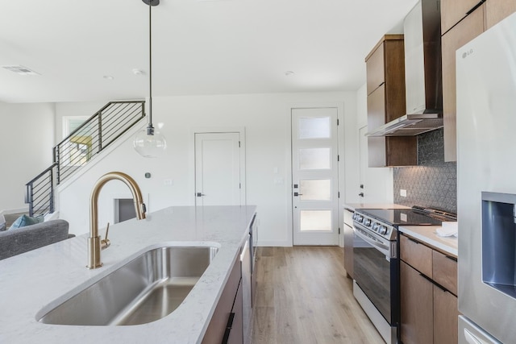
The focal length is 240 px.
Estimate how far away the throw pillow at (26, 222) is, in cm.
243.4
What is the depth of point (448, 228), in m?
1.439
